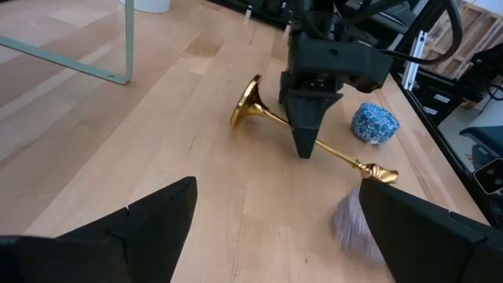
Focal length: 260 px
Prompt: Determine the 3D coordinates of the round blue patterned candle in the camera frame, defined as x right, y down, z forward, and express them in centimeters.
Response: (17.5, -2.7, 36.4)

